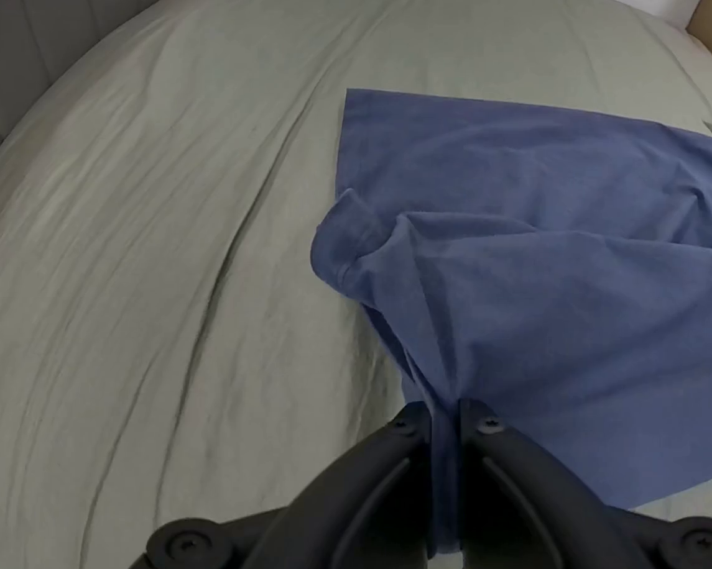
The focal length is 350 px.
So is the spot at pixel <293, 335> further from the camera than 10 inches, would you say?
nope
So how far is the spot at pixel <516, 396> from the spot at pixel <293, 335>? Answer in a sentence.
The distance separating the spot at pixel <516, 396> and the spot at pixel <293, 335> is roughly 4.3 inches.
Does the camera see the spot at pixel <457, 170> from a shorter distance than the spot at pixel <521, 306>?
nope
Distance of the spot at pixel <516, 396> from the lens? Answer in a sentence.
Seen from the camera, the spot at pixel <516, 396> lies at a depth of 5.5 inches.
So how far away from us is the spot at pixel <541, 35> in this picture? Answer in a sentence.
The distance between the lens and the spot at pixel <541, 35> is 13.7 inches.
